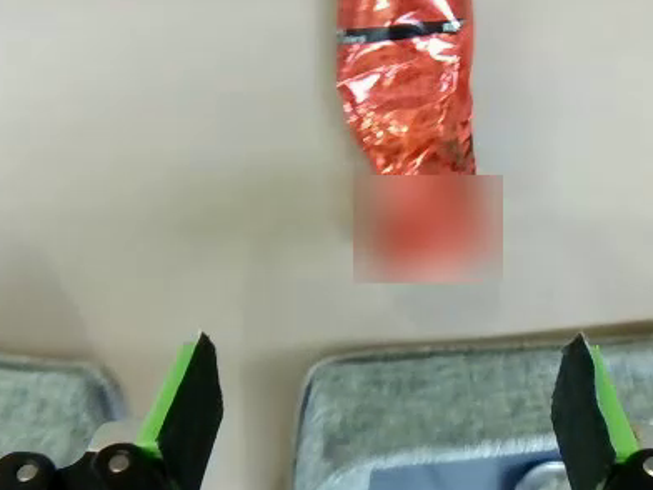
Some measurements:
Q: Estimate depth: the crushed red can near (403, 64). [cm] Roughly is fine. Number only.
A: 22
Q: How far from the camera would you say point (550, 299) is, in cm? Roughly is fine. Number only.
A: 30
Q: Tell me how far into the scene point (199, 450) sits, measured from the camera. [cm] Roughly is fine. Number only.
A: 12
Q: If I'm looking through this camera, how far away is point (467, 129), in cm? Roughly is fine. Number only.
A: 24
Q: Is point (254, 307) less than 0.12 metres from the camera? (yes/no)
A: no
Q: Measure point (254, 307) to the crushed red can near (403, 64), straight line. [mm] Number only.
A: 132
